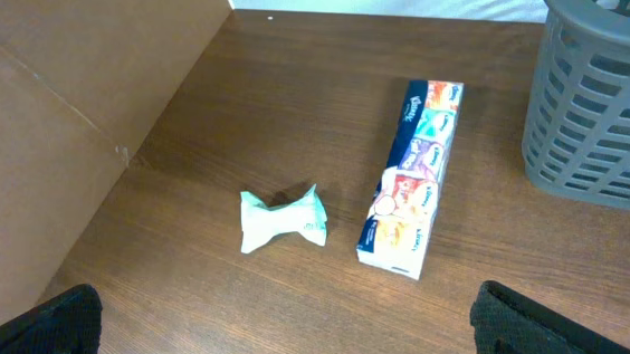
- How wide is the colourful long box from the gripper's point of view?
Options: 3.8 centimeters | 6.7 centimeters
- 6.7 centimeters
